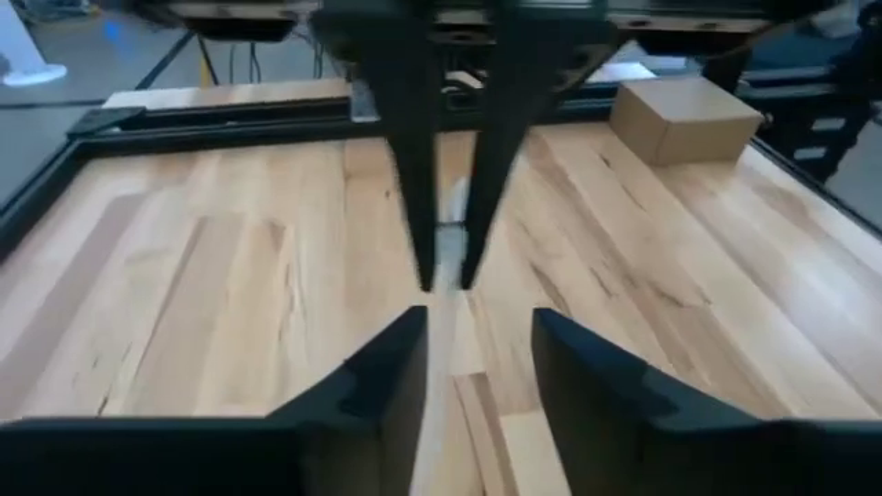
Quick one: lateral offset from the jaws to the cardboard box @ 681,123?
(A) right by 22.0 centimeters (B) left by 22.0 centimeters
A
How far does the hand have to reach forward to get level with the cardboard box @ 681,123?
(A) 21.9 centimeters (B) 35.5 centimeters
B
